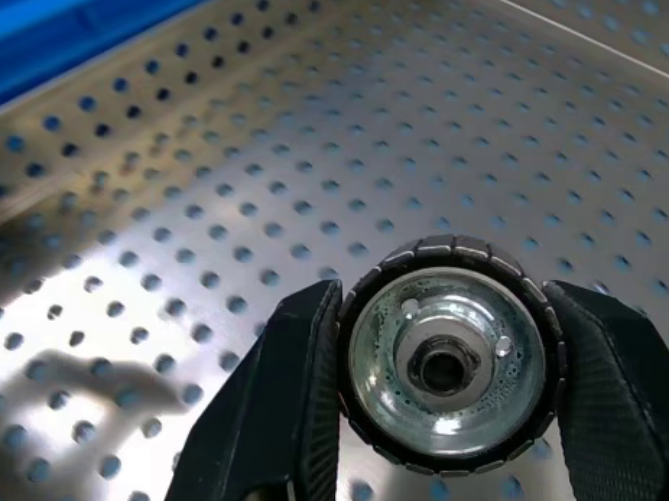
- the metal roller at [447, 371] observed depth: 8.8 cm
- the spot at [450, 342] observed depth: 8.7 cm
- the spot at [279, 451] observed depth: 6.1 cm
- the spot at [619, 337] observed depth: 7.2 cm
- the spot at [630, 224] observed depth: 21.1 cm
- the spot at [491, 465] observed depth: 8.7 cm
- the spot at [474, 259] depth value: 8.7 cm
